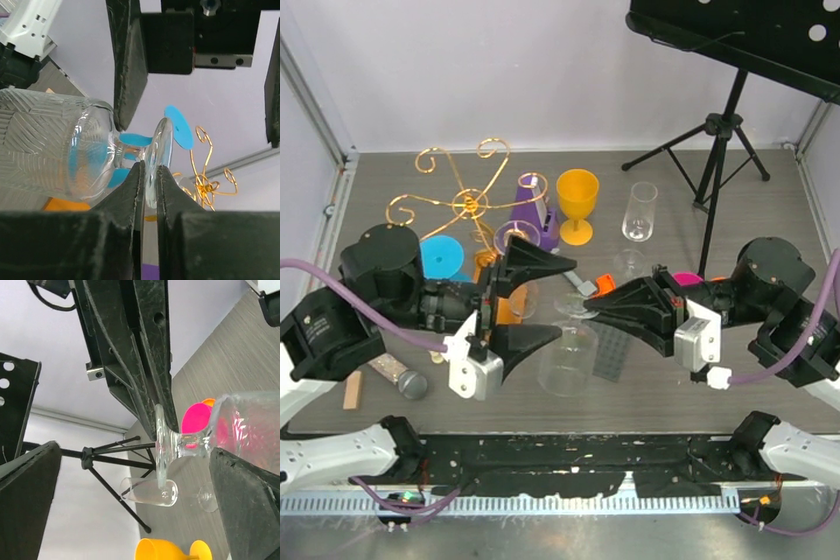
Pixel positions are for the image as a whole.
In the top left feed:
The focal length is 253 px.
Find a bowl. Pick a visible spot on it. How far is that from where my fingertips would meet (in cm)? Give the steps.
Where the fingertips would meet: pixel (151, 169), depth ≈ 14.9 cm
Bowl: pixel (36, 146), depth ≈ 13.8 cm
Ahead = object depth - fingertip depth = 13.8 - 14.9 = -1.1 cm
Right of the fingertips ≈ -6.3 cm
Down from the fingertips ≈ -1.4 cm
Straight-line distance = sqrt(ahead^2 + right^2 + down^2) = sqrt((-1.1)^2 + (-6.3)^2 + (-1.4)^2) = 6.5 cm
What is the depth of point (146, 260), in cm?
71.5
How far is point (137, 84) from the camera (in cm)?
18.5
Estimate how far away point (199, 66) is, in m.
0.216
